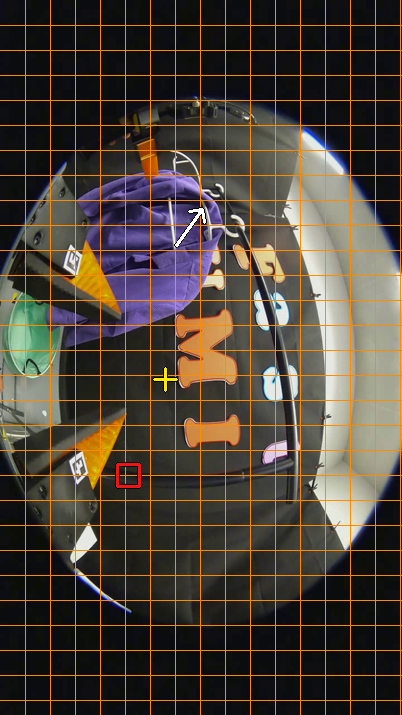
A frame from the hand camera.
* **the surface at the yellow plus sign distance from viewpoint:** 83.5 centimetres
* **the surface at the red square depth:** 18.9 centimetres
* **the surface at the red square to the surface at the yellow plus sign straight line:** 65.1 centimetres
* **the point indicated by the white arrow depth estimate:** 34.6 centimetres
